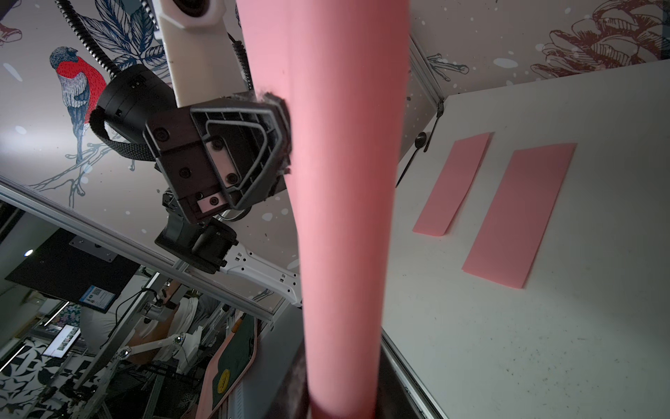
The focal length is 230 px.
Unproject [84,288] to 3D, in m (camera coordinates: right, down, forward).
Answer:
(-0.753, 0.228, 0.702)

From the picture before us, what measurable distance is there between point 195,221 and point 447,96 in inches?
39.17

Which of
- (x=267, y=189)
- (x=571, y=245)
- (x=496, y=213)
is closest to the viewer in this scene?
(x=267, y=189)

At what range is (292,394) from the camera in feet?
0.227

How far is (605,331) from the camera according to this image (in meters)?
0.303

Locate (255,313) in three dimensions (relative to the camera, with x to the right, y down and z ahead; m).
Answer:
(-0.294, 0.361, 0.853)

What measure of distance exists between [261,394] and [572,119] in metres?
1.010

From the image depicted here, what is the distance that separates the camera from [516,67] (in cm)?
65.5

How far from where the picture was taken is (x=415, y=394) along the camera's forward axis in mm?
416

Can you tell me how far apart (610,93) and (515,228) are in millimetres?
319

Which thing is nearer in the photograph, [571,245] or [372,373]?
[372,373]

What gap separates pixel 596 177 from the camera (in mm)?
403

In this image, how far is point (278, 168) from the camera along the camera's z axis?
130 millimetres

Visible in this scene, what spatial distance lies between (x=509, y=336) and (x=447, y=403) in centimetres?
14.2

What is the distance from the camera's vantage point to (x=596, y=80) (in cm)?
50.0

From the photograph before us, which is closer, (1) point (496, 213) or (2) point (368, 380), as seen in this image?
(2) point (368, 380)

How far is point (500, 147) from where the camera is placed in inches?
22.86
